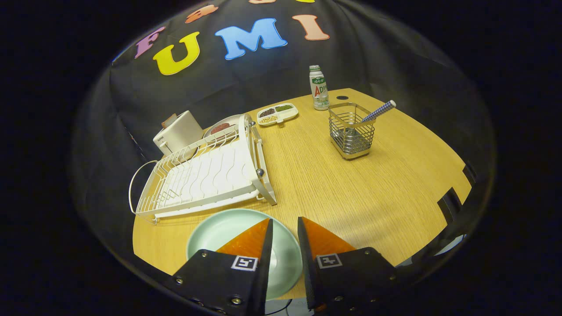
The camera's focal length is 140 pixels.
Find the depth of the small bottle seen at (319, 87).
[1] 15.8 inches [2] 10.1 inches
[1]
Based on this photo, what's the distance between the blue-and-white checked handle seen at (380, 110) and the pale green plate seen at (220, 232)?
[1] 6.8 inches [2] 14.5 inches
[2]
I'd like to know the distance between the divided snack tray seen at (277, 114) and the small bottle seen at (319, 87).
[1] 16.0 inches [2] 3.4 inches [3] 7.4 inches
[3]
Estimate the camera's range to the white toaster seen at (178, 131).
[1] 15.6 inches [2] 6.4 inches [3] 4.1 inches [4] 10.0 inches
[1]
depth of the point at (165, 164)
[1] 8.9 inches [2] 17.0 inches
[2]
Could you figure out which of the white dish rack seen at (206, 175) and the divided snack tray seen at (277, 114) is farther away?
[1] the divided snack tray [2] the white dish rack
[1]
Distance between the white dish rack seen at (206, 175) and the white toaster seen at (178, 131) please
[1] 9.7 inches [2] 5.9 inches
[1]
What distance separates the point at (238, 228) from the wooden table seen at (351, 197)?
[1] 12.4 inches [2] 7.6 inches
[2]
